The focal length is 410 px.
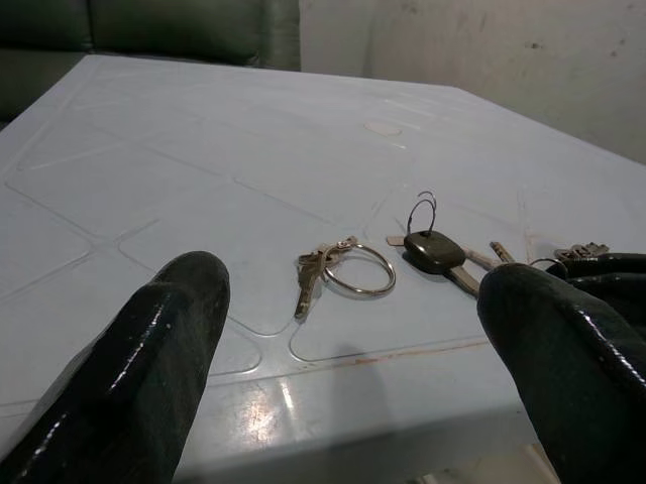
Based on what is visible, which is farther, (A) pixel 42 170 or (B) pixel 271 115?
(B) pixel 271 115

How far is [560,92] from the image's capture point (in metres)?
0.938

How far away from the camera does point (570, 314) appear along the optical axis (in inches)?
2.83

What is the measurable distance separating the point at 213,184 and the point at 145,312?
237 millimetres

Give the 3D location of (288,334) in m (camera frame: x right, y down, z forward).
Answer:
(-0.017, 0.039, 0.172)

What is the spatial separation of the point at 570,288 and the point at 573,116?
101.2 centimetres

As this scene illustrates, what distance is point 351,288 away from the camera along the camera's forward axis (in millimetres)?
203

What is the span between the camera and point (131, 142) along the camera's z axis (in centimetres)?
34.8

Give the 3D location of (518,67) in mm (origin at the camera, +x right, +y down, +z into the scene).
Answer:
(487, -447, 1050)

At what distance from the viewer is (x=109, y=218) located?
0.233 m

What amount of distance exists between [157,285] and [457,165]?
386mm

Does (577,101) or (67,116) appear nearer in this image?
(67,116)

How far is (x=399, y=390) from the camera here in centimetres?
15.4

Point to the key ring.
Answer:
(355, 270)

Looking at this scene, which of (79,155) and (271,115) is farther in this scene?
(271,115)

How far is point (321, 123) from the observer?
491mm

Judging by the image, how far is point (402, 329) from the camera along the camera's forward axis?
0.607 feet

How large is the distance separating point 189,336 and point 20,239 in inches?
7.14
